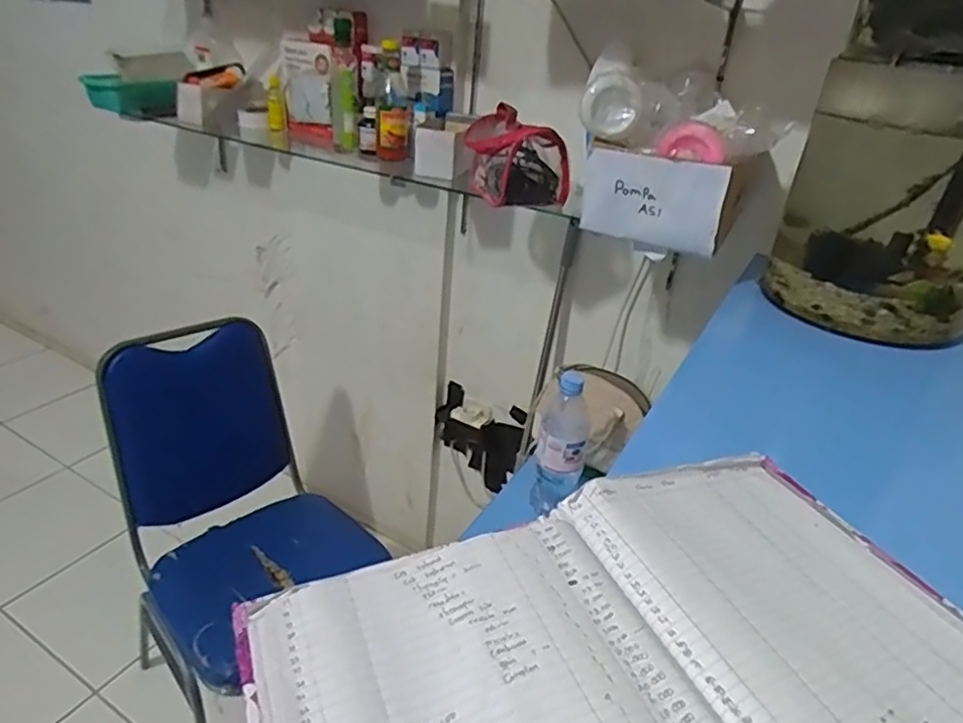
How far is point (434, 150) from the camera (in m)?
1.120
